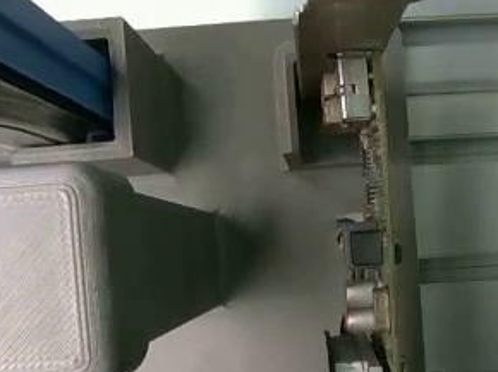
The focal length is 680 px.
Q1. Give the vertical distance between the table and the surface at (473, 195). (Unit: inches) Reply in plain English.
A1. Measured up from the table, the surface at (473, 195) is at 0.0 inches.

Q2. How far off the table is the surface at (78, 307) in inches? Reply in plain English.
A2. Relative to the table, the height of the surface at (78, 307) is 5.6 inches.

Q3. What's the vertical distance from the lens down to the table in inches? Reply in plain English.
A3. The lens's height over the table is 8.9 inches.

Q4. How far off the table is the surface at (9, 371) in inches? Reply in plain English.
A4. Relative to the table, the height of the surface at (9, 371) is 5.6 inches.

